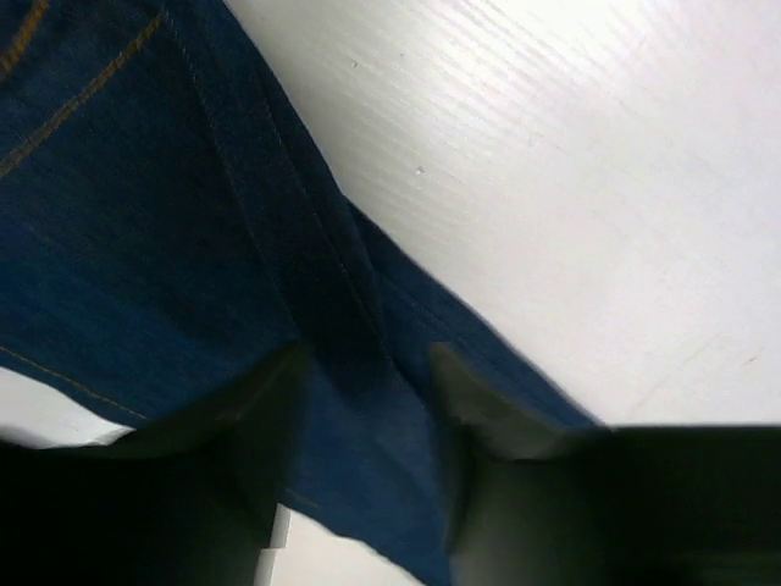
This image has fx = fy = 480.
(1) How big is the sideways gap from the hand to the trousers near <183, 237>, and which way?
Solution: That's 6.9 cm to the left.
(2) Forward gap along the tool axis between gripper tips and the trousers near <183, 237>?
Solution: Around 4.8 cm forward.
